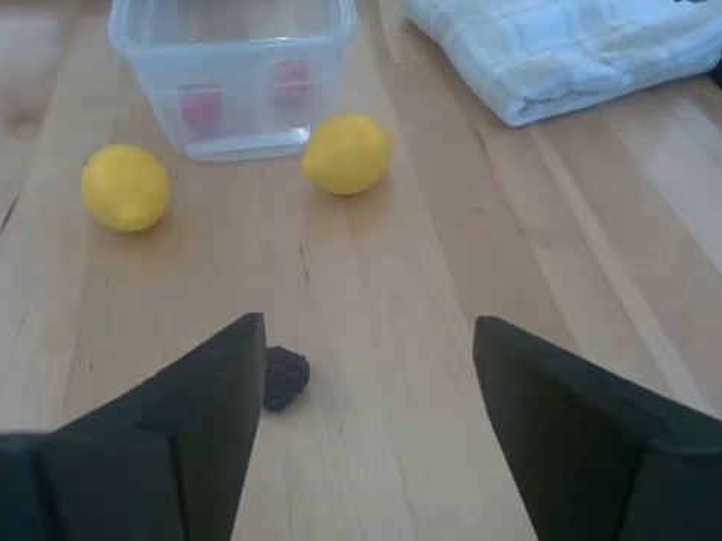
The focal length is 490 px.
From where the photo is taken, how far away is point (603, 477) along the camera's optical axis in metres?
0.066

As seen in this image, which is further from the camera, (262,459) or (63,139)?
(63,139)

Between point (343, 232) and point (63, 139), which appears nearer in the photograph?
point (343, 232)

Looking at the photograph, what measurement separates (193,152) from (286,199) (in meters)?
0.066

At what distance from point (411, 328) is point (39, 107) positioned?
29.6 centimetres

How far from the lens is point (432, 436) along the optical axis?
8.14 inches

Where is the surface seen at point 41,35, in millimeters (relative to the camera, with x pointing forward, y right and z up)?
(375, -259, 191)

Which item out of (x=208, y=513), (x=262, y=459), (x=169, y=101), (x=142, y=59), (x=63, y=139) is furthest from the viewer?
(x=63, y=139)

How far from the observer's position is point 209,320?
0.232 m

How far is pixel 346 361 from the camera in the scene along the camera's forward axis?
0.225 metres

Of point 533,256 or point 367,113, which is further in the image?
point 367,113

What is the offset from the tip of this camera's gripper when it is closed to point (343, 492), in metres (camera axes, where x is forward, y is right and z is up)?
(0.082, -0.009, -0.068)

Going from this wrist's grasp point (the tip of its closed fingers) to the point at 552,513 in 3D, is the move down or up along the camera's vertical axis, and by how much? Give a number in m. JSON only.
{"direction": "down", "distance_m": 0.020}

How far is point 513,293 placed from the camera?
25.2 cm

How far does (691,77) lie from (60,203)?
17.25 inches

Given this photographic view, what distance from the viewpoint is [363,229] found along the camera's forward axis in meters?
0.272

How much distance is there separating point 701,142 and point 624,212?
95mm

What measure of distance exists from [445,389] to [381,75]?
240 mm

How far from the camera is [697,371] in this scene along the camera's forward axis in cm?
23.3

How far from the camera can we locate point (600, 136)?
32.9cm

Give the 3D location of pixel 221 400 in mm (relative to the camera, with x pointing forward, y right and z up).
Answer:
(80, -23, -22)

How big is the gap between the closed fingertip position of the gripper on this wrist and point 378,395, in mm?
112

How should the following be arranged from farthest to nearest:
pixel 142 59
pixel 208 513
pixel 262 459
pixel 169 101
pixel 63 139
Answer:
pixel 63 139, pixel 169 101, pixel 142 59, pixel 262 459, pixel 208 513

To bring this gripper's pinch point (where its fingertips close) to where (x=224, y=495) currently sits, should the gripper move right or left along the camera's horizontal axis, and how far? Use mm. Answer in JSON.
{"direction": "left", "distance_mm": 27}

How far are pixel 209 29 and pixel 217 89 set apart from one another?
0.319 feet

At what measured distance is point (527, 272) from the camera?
0.260 meters

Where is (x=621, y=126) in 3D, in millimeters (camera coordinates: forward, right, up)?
(336, 171, 95)
